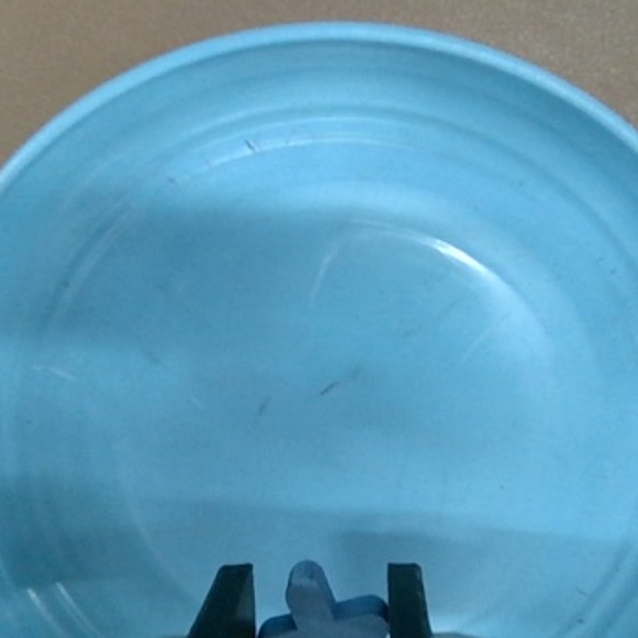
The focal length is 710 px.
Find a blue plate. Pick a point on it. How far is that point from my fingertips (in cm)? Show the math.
Where the fingertips would meet: pixel (318, 605), depth ≈ 16.4 cm
Blue plate: pixel (68, 274), depth ≈ 16.5 cm
Ahead = object depth - fingertip depth = 16.5 - 16.4 = 0.1 cm
Right of the fingertips ≈ -5.9 cm
Down from the fingertips ≈ -7.7 cm
Distance = √(ahead² + right² + down²) = √(0.1² + (-5.9)² + (-7.7)²) = 9.7 cm
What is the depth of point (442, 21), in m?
0.160
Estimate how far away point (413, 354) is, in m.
0.174
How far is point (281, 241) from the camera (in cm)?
16.8
